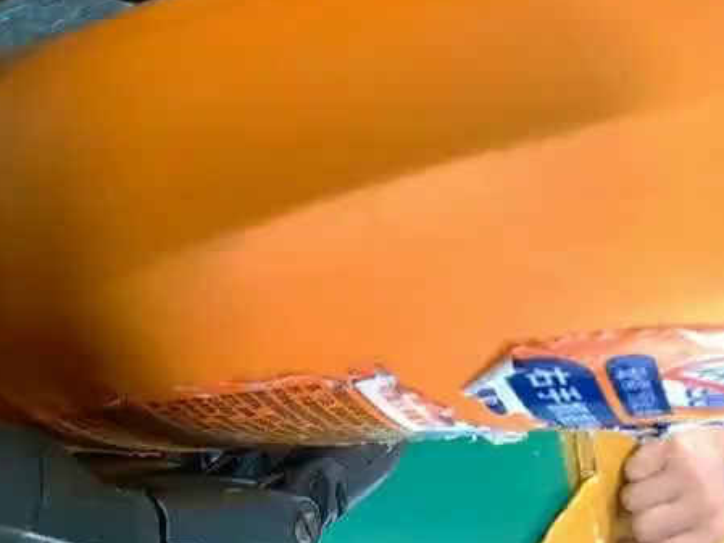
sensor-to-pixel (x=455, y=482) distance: 35.4 cm
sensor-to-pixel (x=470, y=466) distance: 36.3 cm
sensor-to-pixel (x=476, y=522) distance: 37.7 cm
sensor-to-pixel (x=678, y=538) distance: 50.7 cm
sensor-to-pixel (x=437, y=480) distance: 34.1 cm
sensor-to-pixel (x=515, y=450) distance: 39.9 cm
